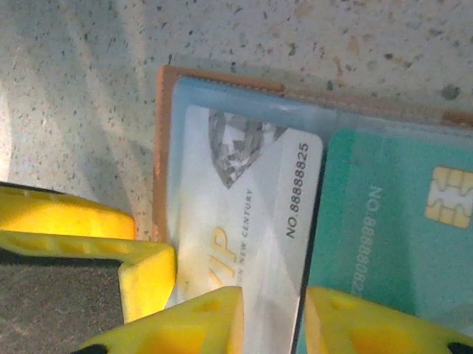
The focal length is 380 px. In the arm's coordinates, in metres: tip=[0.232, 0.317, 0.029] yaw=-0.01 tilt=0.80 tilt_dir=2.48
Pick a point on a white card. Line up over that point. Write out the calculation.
White card: at (249, 210)
Where the gripper would land: (299, 293)
Error right in the picture ≈ -0.015 m
Error up in the picture ≈ 0.022 m
Picture right, in the arm's axes = (cos(yaw), sin(yaw)) = (cos(-0.01), sin(-0.01)) = (1.000, -0.010)
Picture up, in the arm's axes = (-sin(yaw), cos(yaw)) = (0.010, 1.000)
Move = error right × picture right + error up × picture up = -0.015 × (1.000, -0.010) + 0.022 × (0.010, 1.000) = (-0.015, 0.022) m
Goal = tip + move = (0.232, 0.317) + (-0.015, 0.022) = (0.217, 0.339) m
Distance to move = √((-0.015)² + 0.022²) = 0.027 m
Already lined up (within 0.02 m)? 0.027 ≥ 0.02, so no
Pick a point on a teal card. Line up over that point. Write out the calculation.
Teal card: at (421, 249)
Where the gripper would land: (299, 293)
Error right in the picture ≈ 0.033 m
Error up in the picture ≈ 0.016 m
Picture right, in the arm's axes = (cos(yaw), sin(yaw)) = (cos(-0.01), sin(-0.01)) = (1.000, -0.010)
Picture up, in the arm's axes = (-sin(yaw), cos(yaw)) = (0.010, 1.000)
Move = error right × picture right + error up × picture up = 0.033 × (1.000, -0.010) + 0.016 × (0.010, 1.000) = (0.033, 0.016) m
Goal = tip + move = (0.232, 0.317) + (0.033, 0.016) = (0.265, 0.333) m
Distance to move = √(0.033² + 0.016²) = 0.037 m
Already lined up (within 0.02 m)? 0.037 ≥ 0.02, so no
